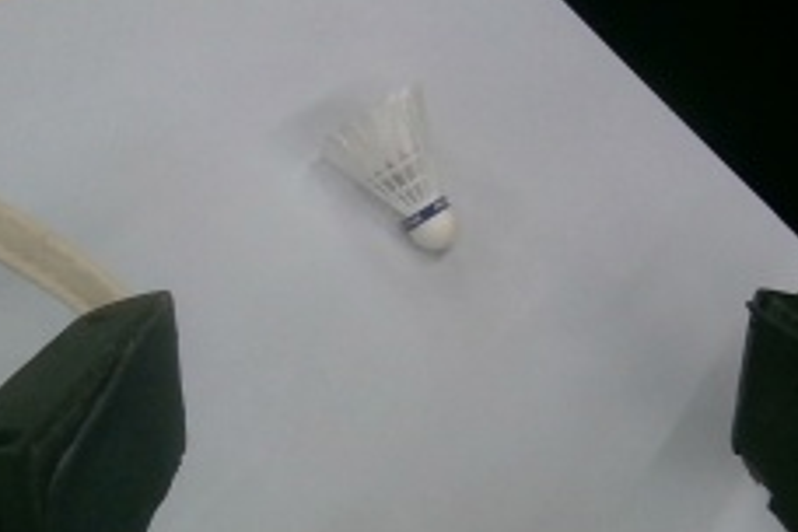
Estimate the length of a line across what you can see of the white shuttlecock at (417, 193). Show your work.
Physical size ≈ 7.9 cm
Endpoints: (365, 112), (450, 244)
Size in pixels = √((450 − 365)² + (244 − 112)²) = 157 px
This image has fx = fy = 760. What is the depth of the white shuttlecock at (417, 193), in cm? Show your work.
Distance from the camera = focal length × physical size ÷ size in pixels = 760 × 7.9 ÷ 157 = 38.2 cm
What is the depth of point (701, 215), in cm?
50.1
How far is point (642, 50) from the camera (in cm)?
76.8
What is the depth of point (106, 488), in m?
0.077
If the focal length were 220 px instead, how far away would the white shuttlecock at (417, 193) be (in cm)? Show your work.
Distance from the camera = focal length × physical size ÷ size in pixels = 220 × 7.9 ÷ 157 = 11.1 cm
